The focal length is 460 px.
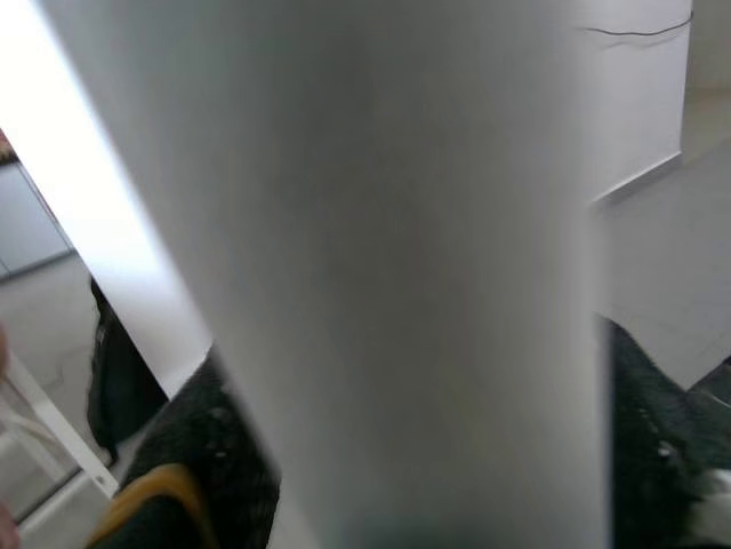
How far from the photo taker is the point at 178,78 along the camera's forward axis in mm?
51

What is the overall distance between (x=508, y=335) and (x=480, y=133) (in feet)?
0.082

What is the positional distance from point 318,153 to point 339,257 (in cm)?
1.3

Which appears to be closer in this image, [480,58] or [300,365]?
[480,58]

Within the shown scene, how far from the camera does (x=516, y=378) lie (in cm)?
6.2

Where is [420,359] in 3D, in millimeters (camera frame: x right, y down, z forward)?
(7, 12, 60)

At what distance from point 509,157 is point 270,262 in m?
0.033

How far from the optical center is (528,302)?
0.057 metres

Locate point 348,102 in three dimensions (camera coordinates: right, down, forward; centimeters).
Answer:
(-0.2, -1.8, 5.2)

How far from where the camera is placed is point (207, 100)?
54 mm

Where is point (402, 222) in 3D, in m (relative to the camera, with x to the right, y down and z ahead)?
(0.004, -0.006, 0.056)

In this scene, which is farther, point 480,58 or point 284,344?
point 284,344

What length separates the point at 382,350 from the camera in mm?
62

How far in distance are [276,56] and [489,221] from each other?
0.097 ft

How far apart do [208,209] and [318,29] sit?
0.026m

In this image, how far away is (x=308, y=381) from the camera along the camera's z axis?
6.8 cm

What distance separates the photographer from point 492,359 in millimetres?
59

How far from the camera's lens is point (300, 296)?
6.4cm

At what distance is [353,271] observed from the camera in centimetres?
5.9

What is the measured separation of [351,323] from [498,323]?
0.062ft
